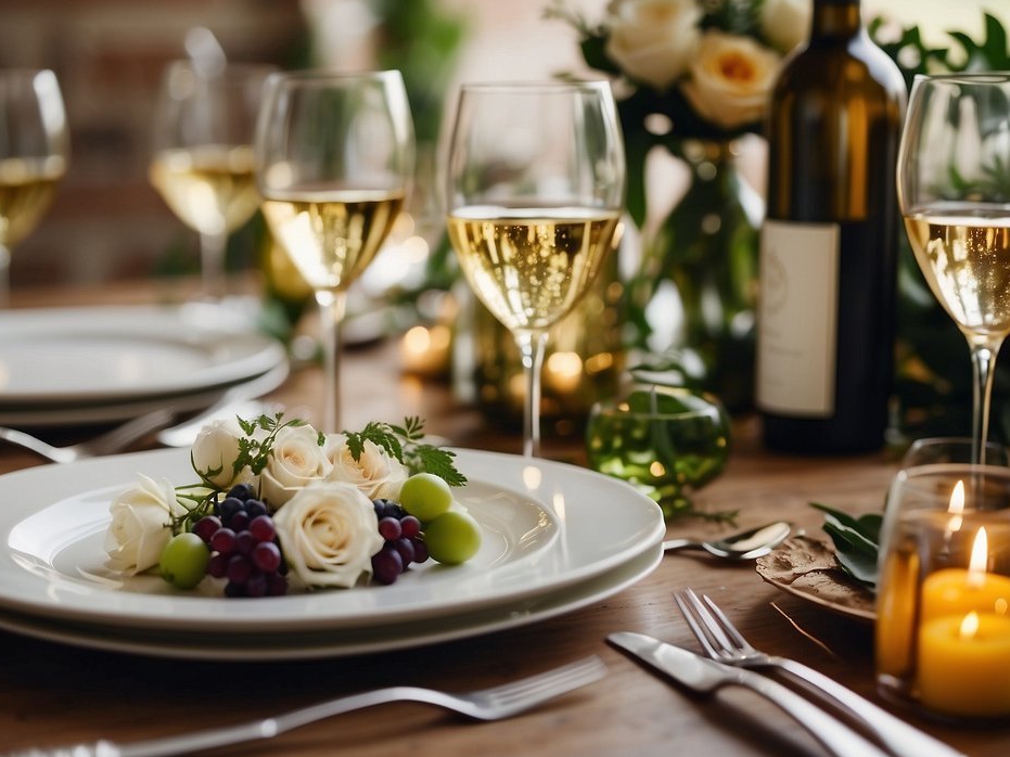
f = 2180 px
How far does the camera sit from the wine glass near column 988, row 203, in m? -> 0.929 m
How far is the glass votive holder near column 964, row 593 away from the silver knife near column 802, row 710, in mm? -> 71 mm
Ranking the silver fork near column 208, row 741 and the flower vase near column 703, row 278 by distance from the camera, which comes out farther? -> the flower vase
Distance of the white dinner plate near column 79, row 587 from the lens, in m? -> 0.806 m
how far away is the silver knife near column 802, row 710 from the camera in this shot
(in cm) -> 74.4 cm
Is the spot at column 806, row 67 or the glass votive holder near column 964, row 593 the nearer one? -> the glass votive holder near column 964, row 593
